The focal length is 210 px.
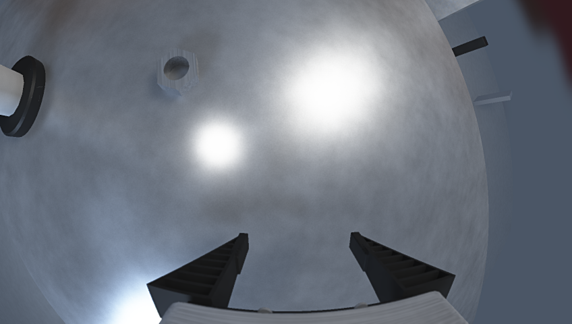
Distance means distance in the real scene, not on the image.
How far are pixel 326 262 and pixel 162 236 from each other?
0.505 feet

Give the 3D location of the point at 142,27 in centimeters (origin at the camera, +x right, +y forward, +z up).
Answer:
(-13.4, 13.3, 12.5)

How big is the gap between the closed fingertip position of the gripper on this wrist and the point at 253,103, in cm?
11.4

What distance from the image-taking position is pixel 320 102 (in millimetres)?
183

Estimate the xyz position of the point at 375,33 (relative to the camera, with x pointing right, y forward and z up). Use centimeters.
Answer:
(10.8, 20.4, 15.6)

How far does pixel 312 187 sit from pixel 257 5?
0.607ft

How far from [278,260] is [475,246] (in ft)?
1.510

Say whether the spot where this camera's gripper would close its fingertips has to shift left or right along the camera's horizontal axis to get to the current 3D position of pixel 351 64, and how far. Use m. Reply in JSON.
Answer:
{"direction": "right", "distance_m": 0.058}

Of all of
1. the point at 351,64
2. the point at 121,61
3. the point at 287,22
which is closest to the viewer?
the point at 121,61

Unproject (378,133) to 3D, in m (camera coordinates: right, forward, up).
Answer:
(0.096, 0.203, 0.030)

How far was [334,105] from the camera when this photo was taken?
7.38 inches

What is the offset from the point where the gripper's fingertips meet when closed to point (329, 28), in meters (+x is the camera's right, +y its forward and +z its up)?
(0.036, 0.048, 0.196)

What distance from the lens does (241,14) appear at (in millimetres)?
160

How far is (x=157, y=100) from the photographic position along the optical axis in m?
0.143

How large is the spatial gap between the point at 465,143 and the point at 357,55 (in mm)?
258

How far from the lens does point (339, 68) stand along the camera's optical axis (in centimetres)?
18.9

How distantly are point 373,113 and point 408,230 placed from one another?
0.152 metres

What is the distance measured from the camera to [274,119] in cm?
17.2

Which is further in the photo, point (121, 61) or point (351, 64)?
point (351, 64)

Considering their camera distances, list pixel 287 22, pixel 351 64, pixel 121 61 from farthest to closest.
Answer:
pixel 351 64
pixel 287 22
pixel 121 61

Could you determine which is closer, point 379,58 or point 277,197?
point 277,197

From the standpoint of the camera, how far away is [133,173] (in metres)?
0.139

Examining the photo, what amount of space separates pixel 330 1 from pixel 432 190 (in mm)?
272

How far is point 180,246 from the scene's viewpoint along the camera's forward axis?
15.0cm

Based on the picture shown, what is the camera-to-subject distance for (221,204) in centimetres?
16.1
